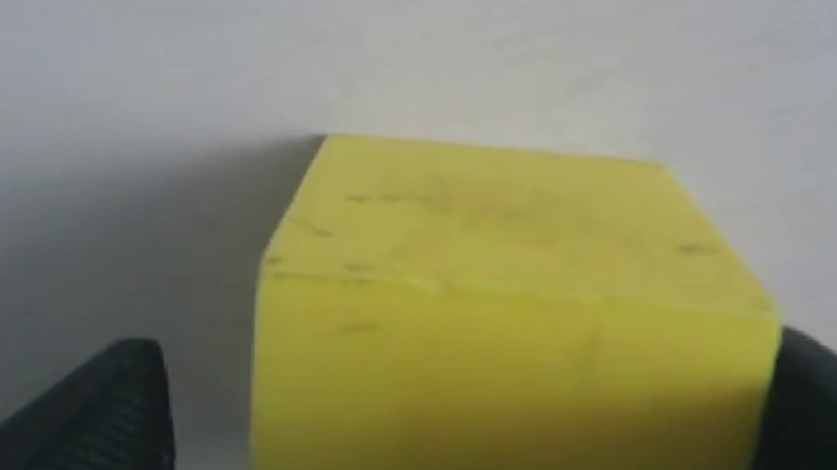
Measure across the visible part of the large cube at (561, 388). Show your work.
True size ~ 5.9 cm
Edge pixels: (255, 372), (763, 400)
Size in pixels = sqrt((763 - 255)**2 + (400 - 372)**2) = 509 px
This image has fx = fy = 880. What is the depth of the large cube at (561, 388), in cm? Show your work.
Distance = focal length * true size / size in pixels = 880 * 5.9 / 509 = 10.2 cm
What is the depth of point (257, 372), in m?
0.102
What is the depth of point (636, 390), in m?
0.102
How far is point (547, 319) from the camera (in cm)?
10.0
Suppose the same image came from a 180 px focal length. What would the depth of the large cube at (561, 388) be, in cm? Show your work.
Distance = focal length * true size / size in pixels = 180 * 5.9 / 509 = 2.1 cm
